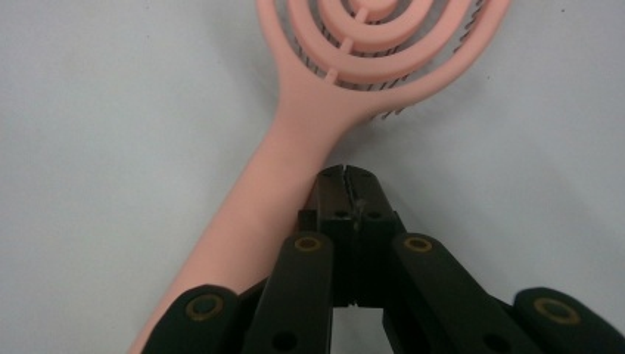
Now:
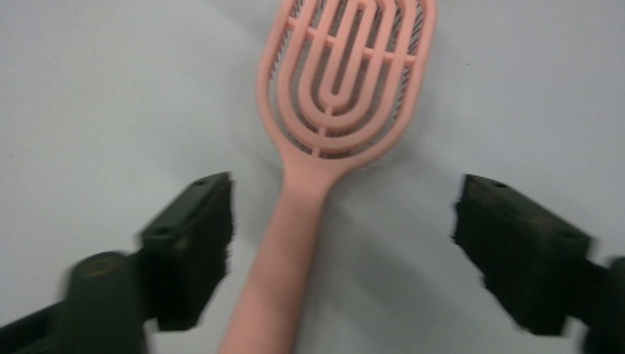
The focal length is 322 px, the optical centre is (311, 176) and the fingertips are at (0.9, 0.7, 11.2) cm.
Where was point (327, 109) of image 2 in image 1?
[360, 13]
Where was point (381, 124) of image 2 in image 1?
[436, 48]
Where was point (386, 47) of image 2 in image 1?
out of view
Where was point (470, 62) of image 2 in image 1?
[565, 9]
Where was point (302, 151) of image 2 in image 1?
[311, 70]
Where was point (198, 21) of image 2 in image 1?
out of view
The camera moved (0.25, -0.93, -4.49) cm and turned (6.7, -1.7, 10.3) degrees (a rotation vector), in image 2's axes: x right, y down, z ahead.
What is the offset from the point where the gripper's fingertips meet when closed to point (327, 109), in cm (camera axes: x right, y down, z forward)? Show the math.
Match in image 1: (360, 13)
Lens distortion: small
With the camera's turn undone = (360, 13) rotated by (-6.7, 1.7, -10.3) degrees = (342, 51)
Disparity in y = 51 - 109 = -58 px
Pixels from centre = 51 - 176 = -125 px
Depth = (focal length * move down - pixels from centre * move ahead) / disparity = (322 * (-0.93) - (-125) * (-4.49)) / (-58) = (-299.46 - 561.25) / (-58) = -860.71 / (-58) = 14.8 cm
Right of the camera = (x - centre x) * depth / focal length = (327 - 311) * 14.8 / 322 = 0.7 cm
Down from the camera = (y - centre y) * depth / focal length = (109 - 176) * 14.8 / 322 = -3.1 cm
From the fingertips = (right, down, depth) - fingertips = (0.7, -3.1, 14.8) - (0.9, 0.7, 11.2) = (-0.2, -3.8, 3.6) cm
Between the fingers? no
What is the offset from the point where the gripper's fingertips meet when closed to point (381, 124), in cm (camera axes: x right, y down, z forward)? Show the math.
Match in image 1: (436, 48)
Lens distortion: small
With the camera's turn undone = (436, 48) rotated by (-6.7, 1.7, -10.3) degrees = (421, 68)
Disparity in y = 68 - 124 = -56 px
Pixels from centre = 68 - 176 = -108 px
Depth = (focal length * move down - pixels from centre * move ahead) / disparity = (322 * (-0.93) - (-108) * (-4.49)) / (-56) = (-299.46 - 484.92) / (-56) = -784.38 / (-56) = 14.0 cm
Right of the camera = (x - centre x) * depth / focal length = (381 - 311) * 14.0 / 322 = 3.0 cm
Down from the camera = (y - centre y) * depth / focal length = (124 - 176) * 14.0 / 322 = -2.3 cm
From the fingertips = (right, down, depth) - fingertips = (3.0, -2.3, 14.0) - (0.9, 0.7, 11.2) = (2.1, -3.0, 2.8) cm
Between the fingers? no
